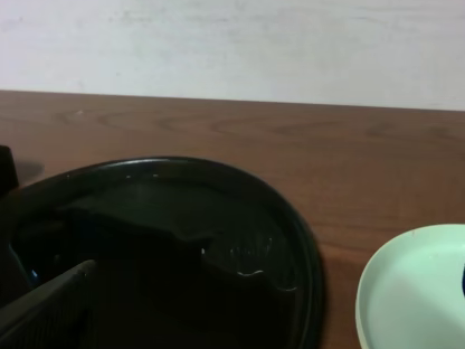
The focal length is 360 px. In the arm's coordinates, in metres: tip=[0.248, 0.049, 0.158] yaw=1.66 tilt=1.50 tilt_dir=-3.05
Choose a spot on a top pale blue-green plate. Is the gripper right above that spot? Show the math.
Top pale blue-green plate: pixel (445, 294)
Spot straight below the gripper: below the picture
Offset right in the picture ~ 0.127 m
Offset up in the picture ~ 0.128 m
Picture right, in the arm's axes = (cos(yaw), sin(yaw)) = (cos(1.66), sin(1.66)) = (-0.089, 0.996)
Picture up, in the arm's axes = (-sin(yaw), cos(yaw)) = (-0.996, -0.089)
Move = offset right * picture right + offset up * picture up = 0.127 * (-0.089, 0.996) + 0.128 * (-0.996, -0.089) = (-0.139, 0.115) m
Goal = tip + move = (0.248, 0.049) + (-0.139, 0.115) = (0.109, 0.164) m
Length of the move = sqrt((-0.139)**2 + 0.115**2) = 0.180 m
Lined up (within 0.02 m)? 0.180 >= 0.02, so no
